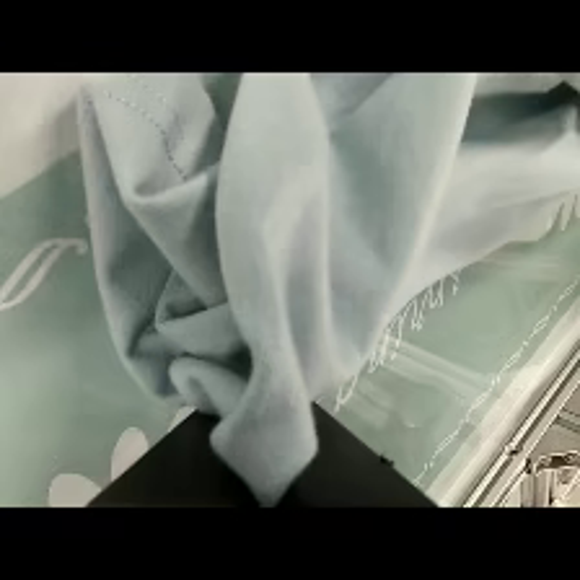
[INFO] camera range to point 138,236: 0.162 m
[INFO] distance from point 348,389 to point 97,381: 0.124 m
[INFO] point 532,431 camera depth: 0.430 m
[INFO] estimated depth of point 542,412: 0.435 m
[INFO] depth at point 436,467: 0.354 m
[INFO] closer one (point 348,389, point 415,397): point 348,389
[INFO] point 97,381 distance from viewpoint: 0.174 m
